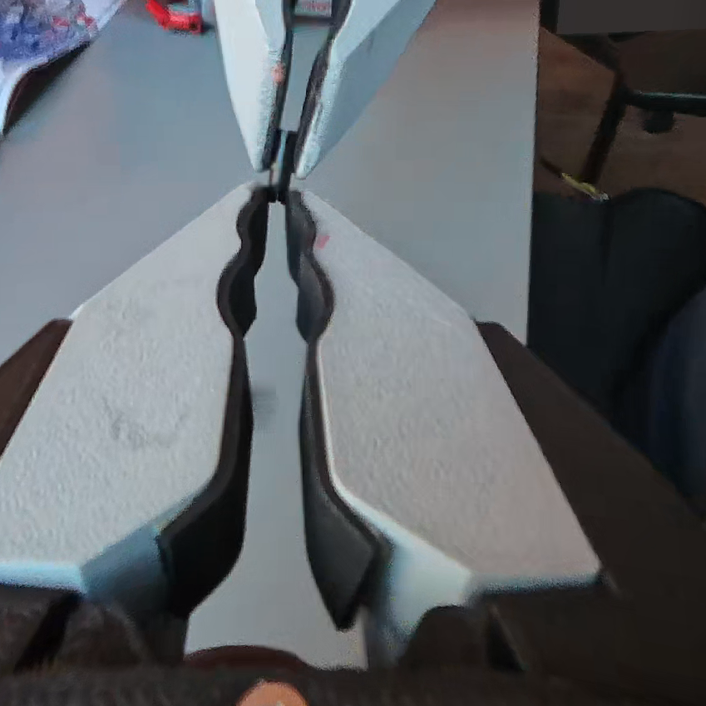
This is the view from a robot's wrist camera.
Checking: how far is the surface at (x=278, y=367) from my camera right now? Reply in plain English.
The distance from the camera to the surface at (x=278, y=367) is 21.9cm.
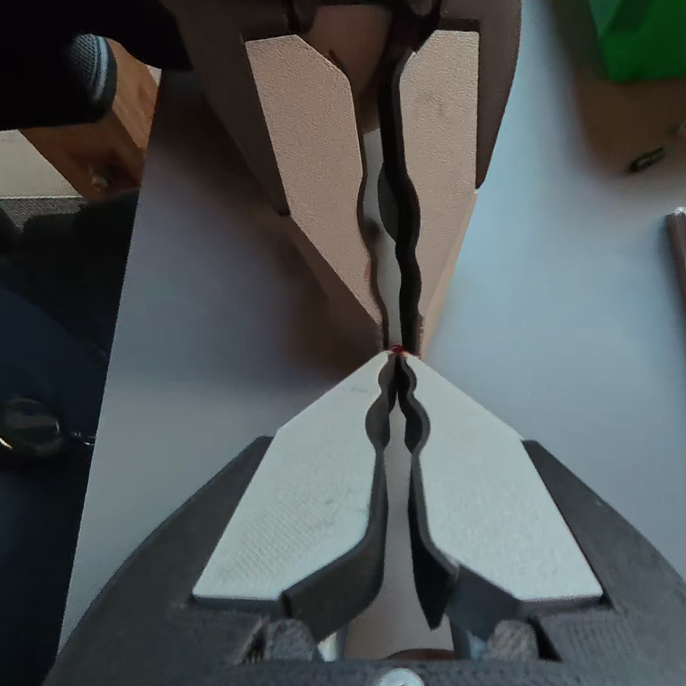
Checking: how far is the surface at (x=618, y=471) from my camera right now? Reply in plain English.
The distance from the camera to the surface at (x=618, y=471) is 14.3cm.
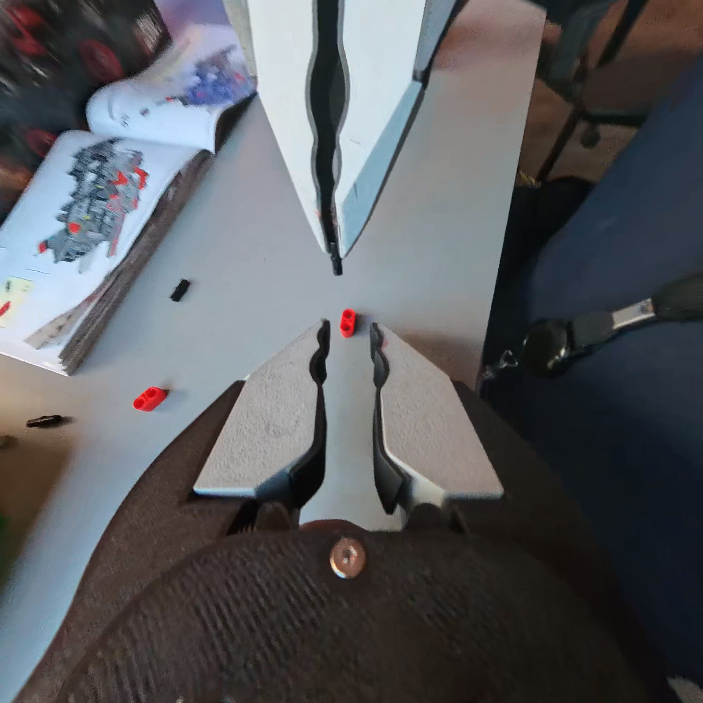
Checking: how far is the grey table at (x=235, y=243) from my camera right now? Reply in plain English.
The distance from the camera to the grey table at (x=235, y=243) is 21.0cm.
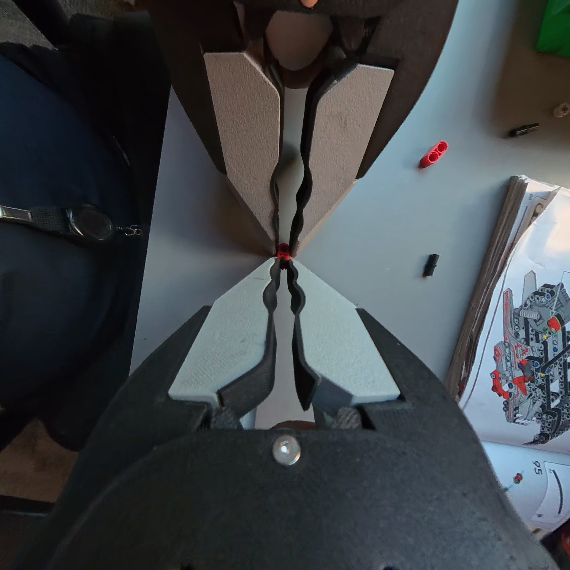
Checking: how far is the surface at (x=504, y=283) from my camera right now? Reply in plain English.
The distance from the camera to the surface at (x=504, y=283) is 16.4cm.
